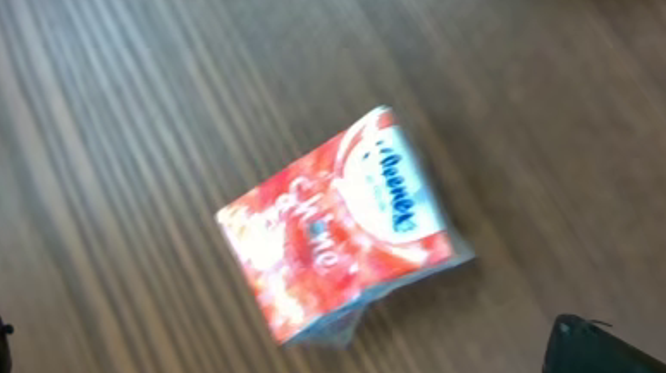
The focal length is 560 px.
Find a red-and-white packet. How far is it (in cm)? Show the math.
Position in the image: (338, 232)
Opposite edges: (255, 295), (428, 182)
Size in pixels = sqrt((428 - 255)^2 + (295 - 182)^2) = 207 px
Physical size ≈ 6.9 cm
Distance from the camera = focal length * physical size / size in pixels = 560 * 6.9 / 207 = 18.7 cm
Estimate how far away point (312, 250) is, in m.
0.184
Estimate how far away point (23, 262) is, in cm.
27.6
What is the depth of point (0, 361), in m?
0.094
